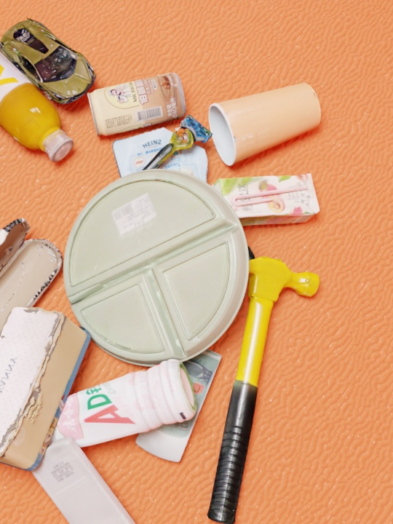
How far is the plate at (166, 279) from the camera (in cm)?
76.2
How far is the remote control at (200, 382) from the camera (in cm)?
76.9
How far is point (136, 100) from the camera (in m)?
0.81
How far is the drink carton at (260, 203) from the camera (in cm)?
79.5
